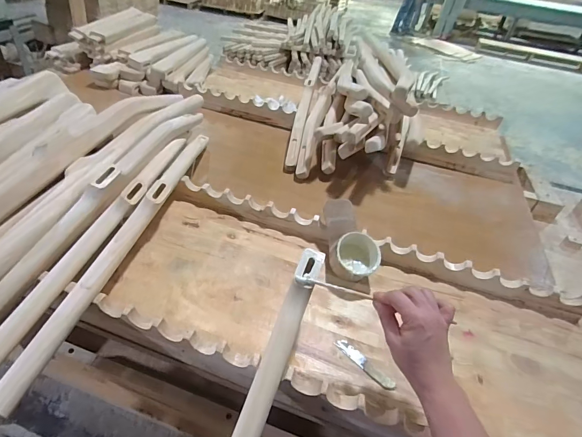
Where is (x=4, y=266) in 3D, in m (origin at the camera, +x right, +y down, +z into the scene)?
(-0.420, 0.070, 0.504)

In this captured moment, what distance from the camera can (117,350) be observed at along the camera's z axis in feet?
2.26

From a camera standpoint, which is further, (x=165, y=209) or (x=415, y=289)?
(x=165, y=209)

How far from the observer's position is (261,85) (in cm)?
135.8

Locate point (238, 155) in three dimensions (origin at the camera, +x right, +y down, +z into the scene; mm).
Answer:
(-152, -180, 1016)

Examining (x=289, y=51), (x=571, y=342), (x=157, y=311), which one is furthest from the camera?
(x=289, y=51)

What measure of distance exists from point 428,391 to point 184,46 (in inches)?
54.96

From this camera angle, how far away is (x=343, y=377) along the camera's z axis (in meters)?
0.53

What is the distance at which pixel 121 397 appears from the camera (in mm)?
614

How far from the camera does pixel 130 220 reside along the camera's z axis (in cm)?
60.9

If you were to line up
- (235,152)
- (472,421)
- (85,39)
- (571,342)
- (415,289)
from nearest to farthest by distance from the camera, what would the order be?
(472,421)
(415,289)
(571,342)
(235,152)
(85,39)

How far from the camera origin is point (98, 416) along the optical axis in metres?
0.61

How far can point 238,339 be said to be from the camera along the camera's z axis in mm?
557

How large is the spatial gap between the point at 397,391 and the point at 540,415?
8.07 inches

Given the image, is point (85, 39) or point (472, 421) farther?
point (85, 39)

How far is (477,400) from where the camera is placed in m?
0.54

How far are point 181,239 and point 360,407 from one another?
437 mm

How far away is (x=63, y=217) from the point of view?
57.7 centimetres

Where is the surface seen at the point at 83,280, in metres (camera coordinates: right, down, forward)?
(-0.306, 0.091, 0.514)

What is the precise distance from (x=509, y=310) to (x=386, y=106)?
52.6 centimetres

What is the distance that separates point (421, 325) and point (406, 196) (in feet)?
1.94

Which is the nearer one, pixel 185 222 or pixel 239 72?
pixel 185 222

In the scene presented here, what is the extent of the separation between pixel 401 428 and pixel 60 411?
22.51 inches
